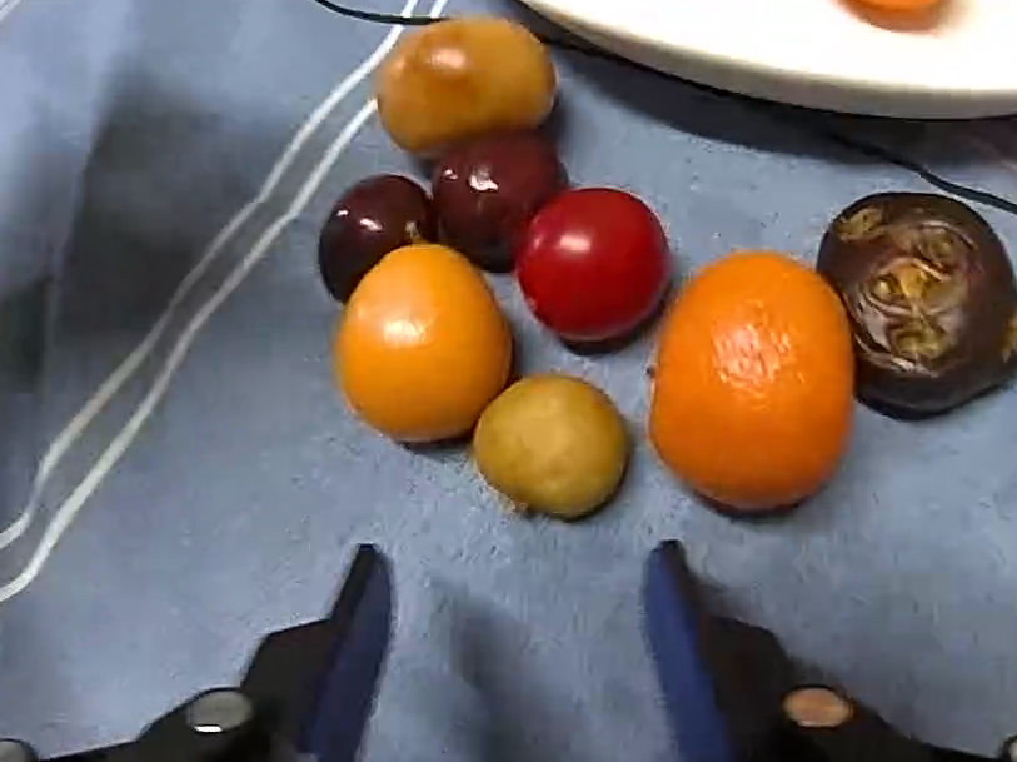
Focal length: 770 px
Q: In image coordinates where x increases rightward, what sign, negative or positive, does the horizontal displacement from the dark brown fruit at 922,278 to the orange at 749,413 have?
A: negative
Q: With pixel x growing to the right, is the x of the dark brown fruit at 922,278 minus the x of the orange at 749,413 negative or positive?
A: positive
